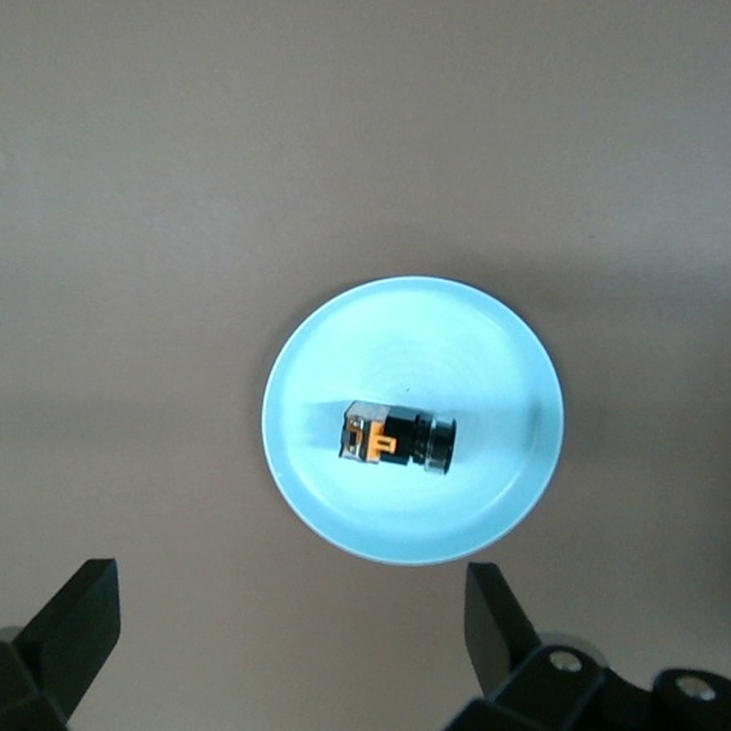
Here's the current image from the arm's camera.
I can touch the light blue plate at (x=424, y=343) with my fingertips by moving 6.9 cm right, 6.2 cm up and 21.2 cm forward.
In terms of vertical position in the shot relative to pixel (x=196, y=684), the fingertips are further up.
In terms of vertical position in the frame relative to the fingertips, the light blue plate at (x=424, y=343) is further up.
